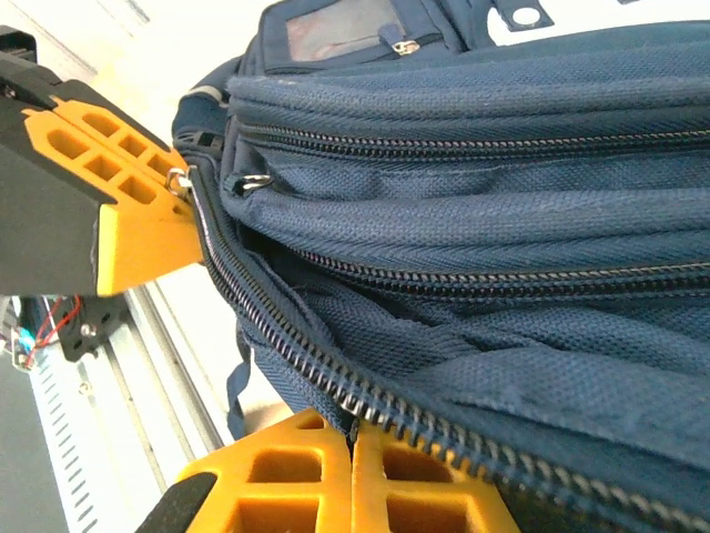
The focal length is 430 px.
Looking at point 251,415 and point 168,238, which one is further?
point 251,415

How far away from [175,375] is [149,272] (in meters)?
0.241

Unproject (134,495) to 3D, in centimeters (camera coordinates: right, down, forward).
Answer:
(-16.7, 17.3, 32.2)

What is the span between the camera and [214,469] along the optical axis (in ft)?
0.209

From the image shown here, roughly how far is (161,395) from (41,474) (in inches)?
5.52

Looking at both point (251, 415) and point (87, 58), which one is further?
point (87, 58)

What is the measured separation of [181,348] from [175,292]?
5.2 cm

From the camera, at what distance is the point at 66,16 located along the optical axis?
53.5 cm

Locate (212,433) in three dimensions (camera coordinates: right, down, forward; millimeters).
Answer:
(-106, 123, 316)

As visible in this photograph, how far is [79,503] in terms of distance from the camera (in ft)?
1.113

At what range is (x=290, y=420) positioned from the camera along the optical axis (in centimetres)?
8.1

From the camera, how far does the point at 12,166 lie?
11.4cm

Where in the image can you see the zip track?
[267, 322]

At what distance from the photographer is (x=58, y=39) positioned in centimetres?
54.6

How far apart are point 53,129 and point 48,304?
1.194 ft

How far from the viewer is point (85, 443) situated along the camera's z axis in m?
0.357

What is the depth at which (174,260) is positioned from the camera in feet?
0.475

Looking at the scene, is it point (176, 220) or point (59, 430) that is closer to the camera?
point (176, 220)
